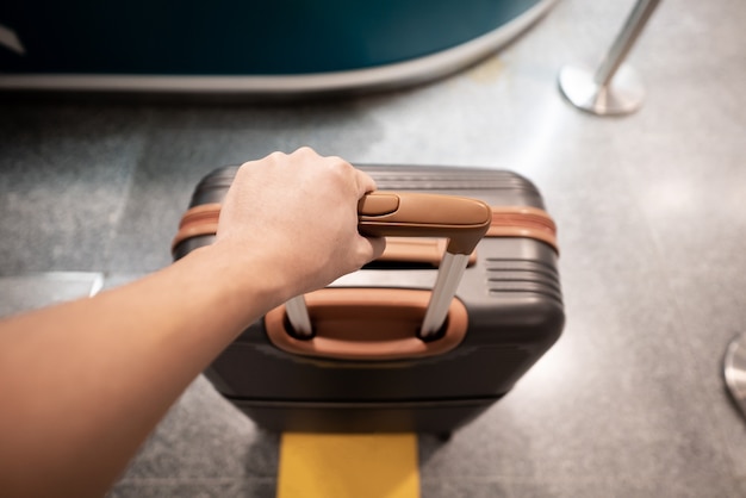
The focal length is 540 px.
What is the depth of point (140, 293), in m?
0.495
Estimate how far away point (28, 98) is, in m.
1.886
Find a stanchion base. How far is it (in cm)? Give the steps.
Position in the image: (600, 94)
Opposite edges: (559, 83), (644, 97)
Size in pixels = sqrt((644 - 559)**2 + (97 - 83)**2) = 86 px
Physical size ~ 32.0 cm
Distance from the camera = focal length * physical size / size in pixels = 540 * 32.0 / 86 = 200.9 cm
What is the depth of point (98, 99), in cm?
190.1
